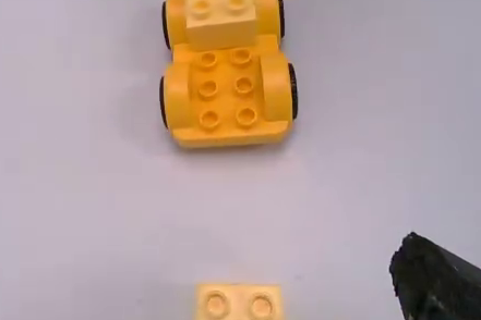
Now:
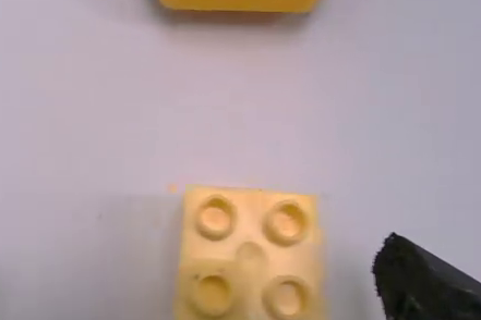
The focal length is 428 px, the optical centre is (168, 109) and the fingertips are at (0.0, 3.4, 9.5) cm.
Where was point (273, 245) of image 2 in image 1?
out of view
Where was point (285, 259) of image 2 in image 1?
out of view
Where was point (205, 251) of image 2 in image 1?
out of view
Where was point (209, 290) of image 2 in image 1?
out of view
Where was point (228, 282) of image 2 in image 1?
out of view
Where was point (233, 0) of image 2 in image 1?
[225, 142]
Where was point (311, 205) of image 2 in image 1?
[277, 293]
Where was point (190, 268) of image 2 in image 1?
out of view
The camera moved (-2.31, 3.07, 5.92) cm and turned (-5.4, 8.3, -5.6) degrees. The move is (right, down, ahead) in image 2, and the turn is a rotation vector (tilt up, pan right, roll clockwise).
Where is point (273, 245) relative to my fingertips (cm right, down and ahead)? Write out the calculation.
Same point in image 1: out of view, so can't triangulate
Estimated depth: about 9.7 cm
Right of the camera = (x - centre x) * depth / focal length = (273 - 168) * 9.7 / 428 = 2.4 cm
Down from the camera = (y - centre y) * depth / focal length = (245 - 109) * 9.7 / 428 = 3.1 cm
Offset = (right, down, depth) - fingertips = (2.4, 3.1, 9.7) - (0.0, 3.4, 9.5) = (2.4, -0.3, 0.2) cm
Between the fingers? maybe
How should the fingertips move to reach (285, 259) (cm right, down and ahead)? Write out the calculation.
Same point in image 1: out of view, so can't triangulate
Estimated depth: about 9.5 cm
Right of the camera = (x - centre x) * depth / focal length = (285 - 168) * 9.5 / 428 = 2.6 cm
Down from the camera = (y - centre y) * depth / focal length = (259 - 109) * 9.5 / 428 = 3.3 cm
Offset = (right, down, depth) - fingertips = (2.6, 3.3, 9.5) - (0.0, 3.4, 9.5) = (2.6, -0.1, 0.0) cm
Between the fingers? maybe
